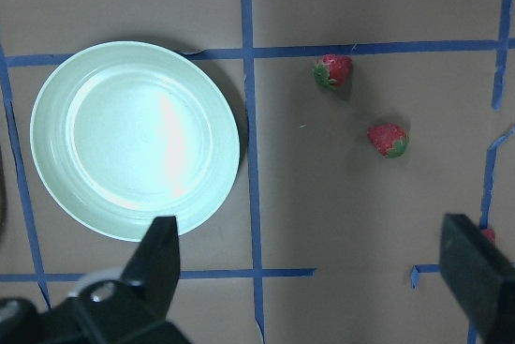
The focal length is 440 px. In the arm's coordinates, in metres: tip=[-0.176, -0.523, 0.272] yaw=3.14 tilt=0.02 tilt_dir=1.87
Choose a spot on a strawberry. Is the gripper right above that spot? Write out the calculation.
Strawberry: at (332, 69)
Going straight down, the gripper lands at: (293, 97)
Gap right in the picture ≈ 0.035 m
Gap up in the picture ≈ 0.030 m
Picture right, in the arm's axes = (cos(yaw), sin(yaw)) = (cos(3.14), sin(3.14)) = (-1.000, 0.002)
Picture up, in the arm's axes = (-sin(yaw), cos(yaw)) = (-0.002, -1.000)
Move = gap right · picture right + gap up · picture up = 0.035 · (-1.000, 0.002) + 0.030 · (-0.002, -1.000) = (-0.035, -0.030) m
Target = tip + move = (-0.176, -0.523) + (-0.035, -0.030) = (-0.211, -0.553) m
Length of the move = √((-0.035)² + (-0.030)²) = 0.046 m
Lined up (within 0.02 m)? 0.046 ≥ 0.02, so no
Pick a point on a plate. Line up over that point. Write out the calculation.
Plate: at (135, 135)
Going straight down, the gripper lands at: (293, 97)
Gap right in the picture ≈ -0.154 m
Gap up in the picture ≈ -0.034 m
Picture right, in the arm's axes = (cos(yaw), sin(yaw)) = (cos(3.14), sin(3.14)) = (-1.000, 0.002)
Picture up, in the arm's axes = (-sin(yaw), cos(yaw)) = (-0.002, -1.000)
Move = gap right · picture right + gap up · picture up = -0.154 · (-1.000, 0.002) + (-0.034) · (-0.002, -1.000) = (0.154, 0.034) m
Target = tip + move = (-0.176, -0.523) + (0.154, 0.034) = (-0.022, -0.489) m
Length of the move = √(0.154² + 0.034²) = 0.158 m
Lined up before the move (within 0.02 m)? 0.158 ≥ 0.02, so no
